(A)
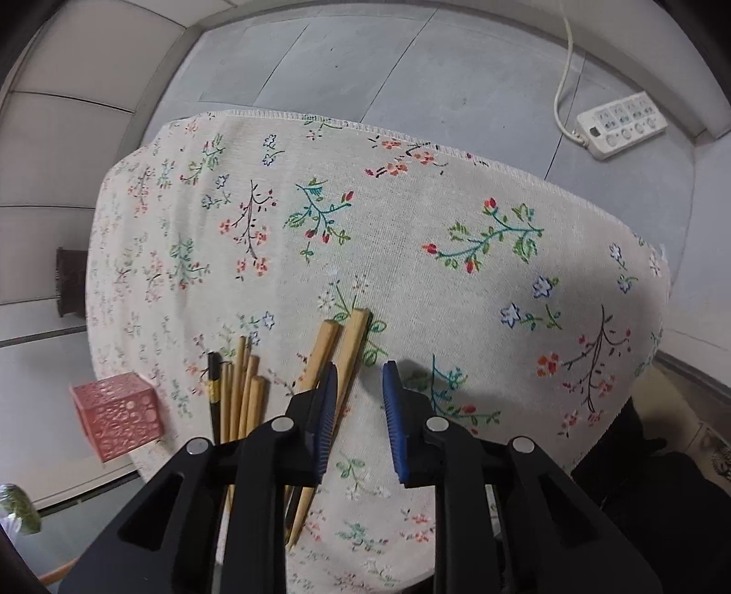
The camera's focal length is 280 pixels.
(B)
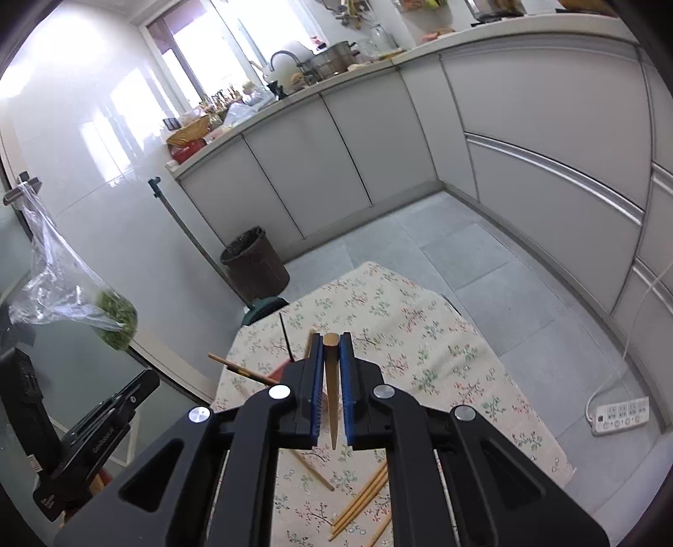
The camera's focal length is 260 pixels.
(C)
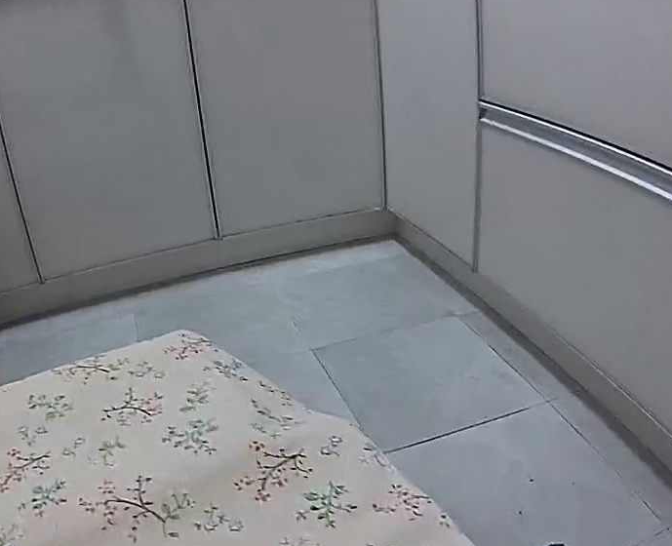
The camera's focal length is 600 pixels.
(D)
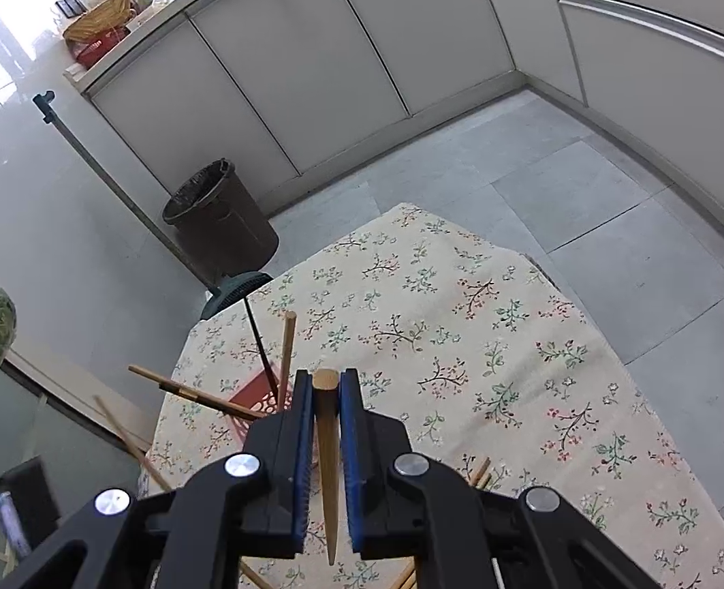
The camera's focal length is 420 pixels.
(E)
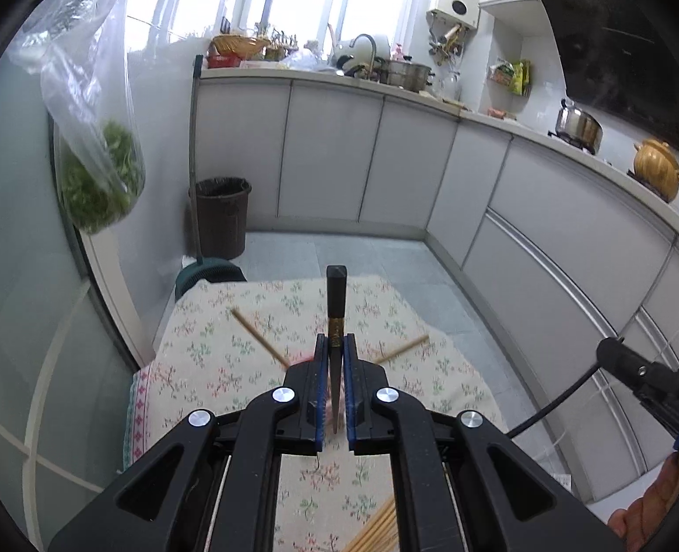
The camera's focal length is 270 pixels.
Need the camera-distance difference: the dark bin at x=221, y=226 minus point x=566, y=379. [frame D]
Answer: ~73.4cm
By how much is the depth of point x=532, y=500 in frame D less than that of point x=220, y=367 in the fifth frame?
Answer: 33.3cm
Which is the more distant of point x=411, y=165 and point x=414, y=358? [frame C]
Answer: Point x=411, y=165
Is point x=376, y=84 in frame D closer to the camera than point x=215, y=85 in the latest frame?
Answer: No
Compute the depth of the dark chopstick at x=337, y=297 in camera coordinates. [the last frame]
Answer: ~10.2cm
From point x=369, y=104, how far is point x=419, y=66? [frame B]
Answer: ~32.2cm
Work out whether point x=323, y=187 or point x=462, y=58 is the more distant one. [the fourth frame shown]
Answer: Point x=323, y=187
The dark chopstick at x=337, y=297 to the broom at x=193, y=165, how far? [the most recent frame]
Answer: ~75.6cm
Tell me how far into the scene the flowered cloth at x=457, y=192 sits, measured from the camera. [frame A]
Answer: ~11.3cm
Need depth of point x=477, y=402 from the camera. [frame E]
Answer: ~41.7cm
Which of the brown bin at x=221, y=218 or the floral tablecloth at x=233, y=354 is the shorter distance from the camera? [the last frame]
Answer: The floral tablecloth
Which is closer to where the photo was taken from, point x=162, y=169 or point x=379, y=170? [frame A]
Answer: Point x=379, y=170
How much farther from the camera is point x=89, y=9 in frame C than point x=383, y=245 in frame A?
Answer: 89.7cm
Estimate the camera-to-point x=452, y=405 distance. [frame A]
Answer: ~12.2cm
